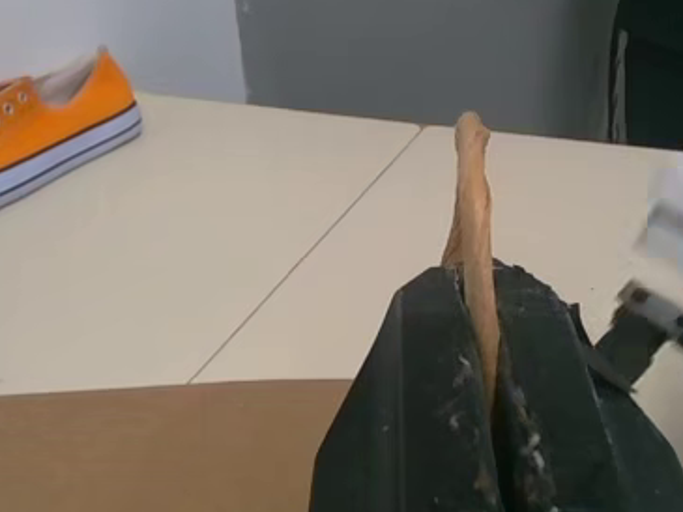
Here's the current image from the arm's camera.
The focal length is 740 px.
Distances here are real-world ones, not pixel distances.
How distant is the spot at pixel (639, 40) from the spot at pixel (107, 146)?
67.8 centimetres
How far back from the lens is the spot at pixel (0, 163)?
55.6 centimetres
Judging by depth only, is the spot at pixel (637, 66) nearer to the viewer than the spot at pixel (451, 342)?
No
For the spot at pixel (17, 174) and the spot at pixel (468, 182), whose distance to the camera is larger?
The spot at pixel (17, 174)
